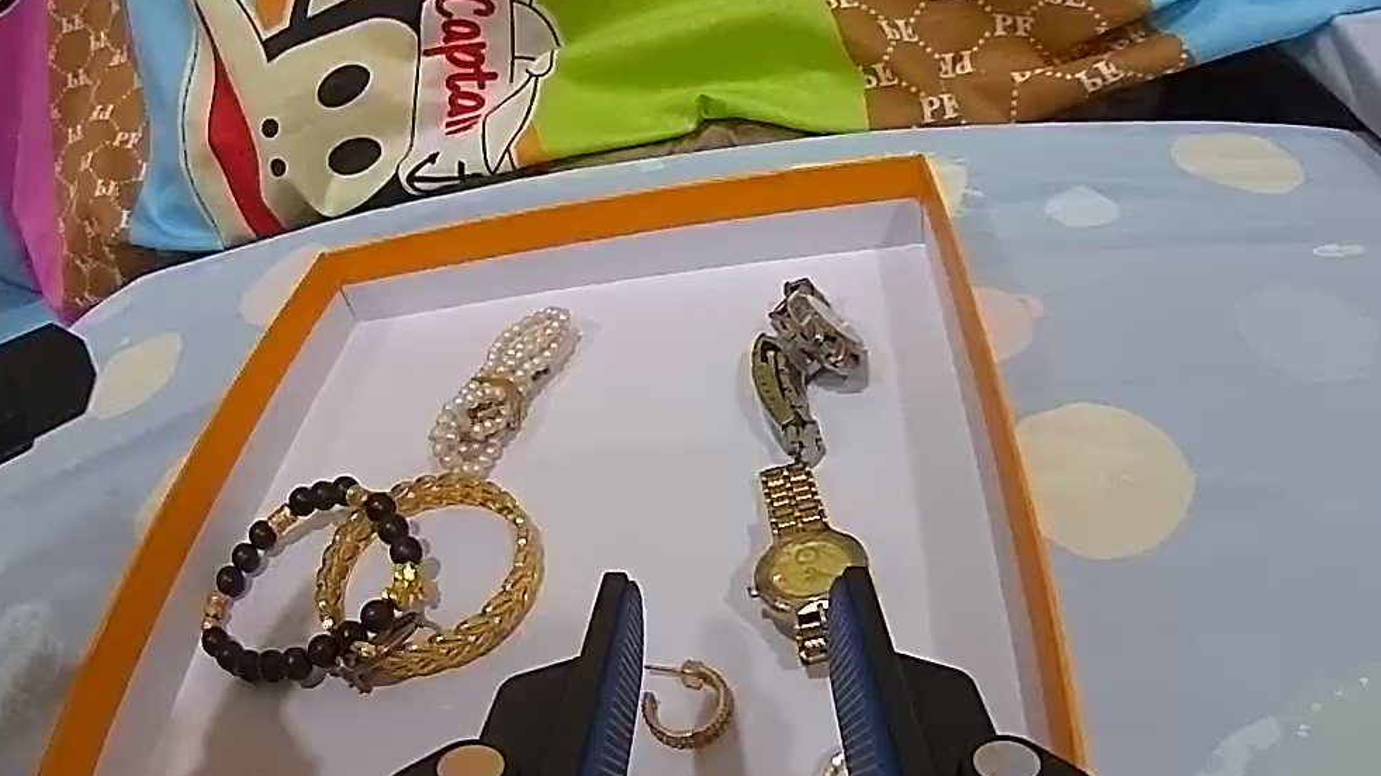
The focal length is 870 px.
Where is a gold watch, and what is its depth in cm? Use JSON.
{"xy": [802, 561], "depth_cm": 17.0}
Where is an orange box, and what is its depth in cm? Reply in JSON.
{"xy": [639, 460], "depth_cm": 21.8}
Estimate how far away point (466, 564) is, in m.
0.202
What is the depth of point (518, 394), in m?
0.238
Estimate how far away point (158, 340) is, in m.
0.324
